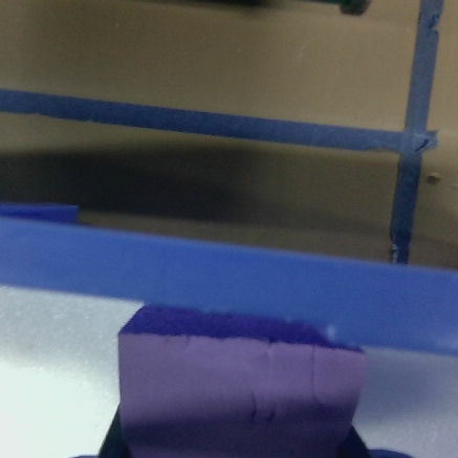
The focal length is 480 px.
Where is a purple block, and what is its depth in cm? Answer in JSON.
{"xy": [237, 414], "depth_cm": 12.3}
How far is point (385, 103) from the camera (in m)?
0.21
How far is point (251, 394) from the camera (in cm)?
12.1
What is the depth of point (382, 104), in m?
0.21
